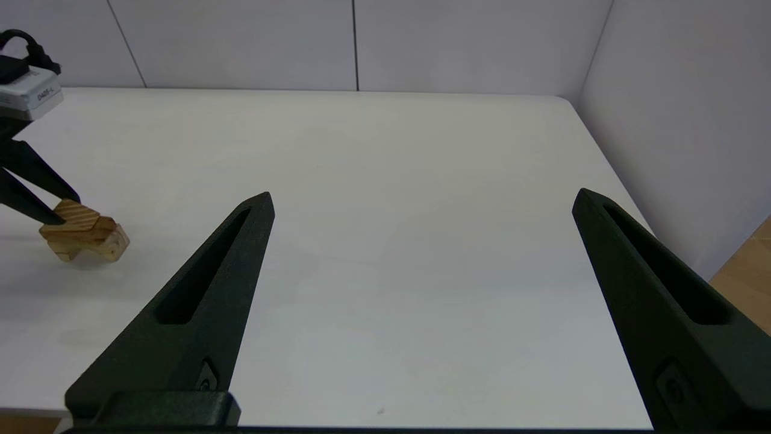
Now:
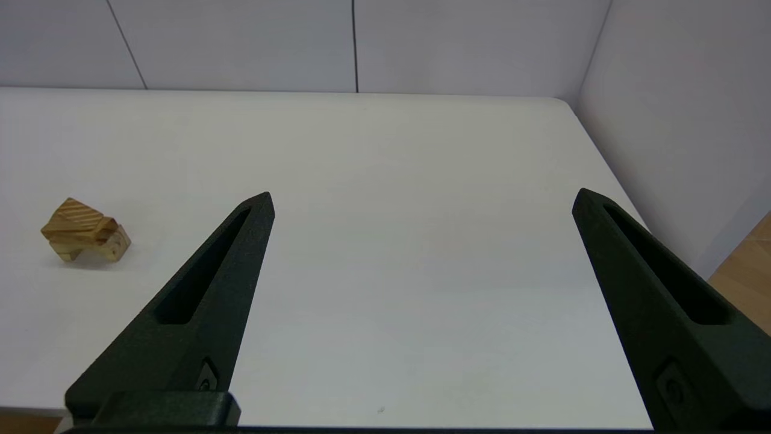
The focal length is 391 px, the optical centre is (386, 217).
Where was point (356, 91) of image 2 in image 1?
[357, 90]
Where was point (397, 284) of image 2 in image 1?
[397, 285]
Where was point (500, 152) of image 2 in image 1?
[501, 151]
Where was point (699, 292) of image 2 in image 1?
on the gripper
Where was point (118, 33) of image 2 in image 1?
[117, 31]
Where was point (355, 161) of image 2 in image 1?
[355, 160]
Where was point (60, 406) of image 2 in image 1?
[59, 407]
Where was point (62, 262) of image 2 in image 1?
[60, 262]
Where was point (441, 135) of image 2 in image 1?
[442, 134]
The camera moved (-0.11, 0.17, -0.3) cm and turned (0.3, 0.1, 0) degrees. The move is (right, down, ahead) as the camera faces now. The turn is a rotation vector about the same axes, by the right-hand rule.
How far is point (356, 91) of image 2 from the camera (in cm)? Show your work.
Same point in image 1: (357, 90)
Lens distortion: small
Without the rotation = (357, 90) rotated by (-0.3, -0.1, 0) degrees = (356, 92)
Disparity in y = 92 - 91 = 1 px, too small to triangulate
Depth ≈ 76.6 cm
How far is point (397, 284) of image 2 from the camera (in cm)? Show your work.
Same point in image 1: (397, 285)
Lens distortion: small
Without the rotation = (397, 285) rotated by (-0.3, -0.1, 0) degrees = (396, 287)
Disparity in y = 287 - 284 = 3 px, too small to triangulate
Depth ≈ 40.9 cm
